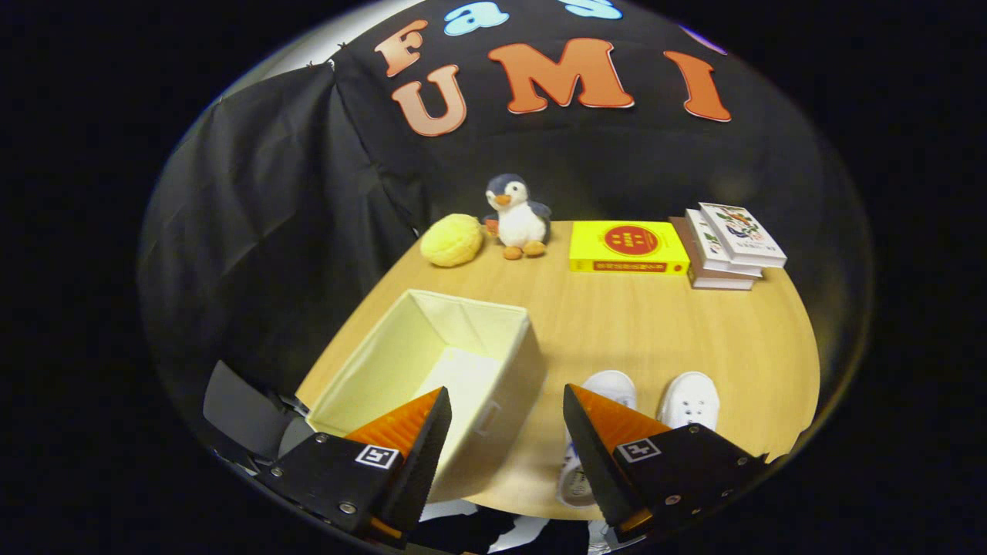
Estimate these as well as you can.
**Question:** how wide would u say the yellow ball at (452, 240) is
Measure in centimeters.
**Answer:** 17.4cm

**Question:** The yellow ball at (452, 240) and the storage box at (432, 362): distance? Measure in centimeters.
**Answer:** 33.9cm

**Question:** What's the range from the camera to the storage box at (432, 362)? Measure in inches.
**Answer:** 15.4in

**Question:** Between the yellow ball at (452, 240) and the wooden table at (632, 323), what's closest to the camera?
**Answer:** the wooden table

